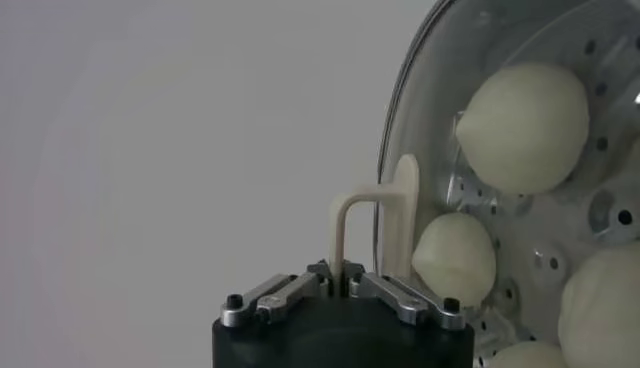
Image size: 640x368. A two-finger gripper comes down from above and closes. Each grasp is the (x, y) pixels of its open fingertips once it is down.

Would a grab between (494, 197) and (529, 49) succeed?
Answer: Yes

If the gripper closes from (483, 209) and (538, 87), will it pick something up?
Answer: No

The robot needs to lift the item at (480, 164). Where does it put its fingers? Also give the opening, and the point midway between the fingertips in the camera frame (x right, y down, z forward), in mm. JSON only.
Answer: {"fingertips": [[498, 195], [561, 57]], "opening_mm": 84, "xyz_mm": [116, -28, 185]}

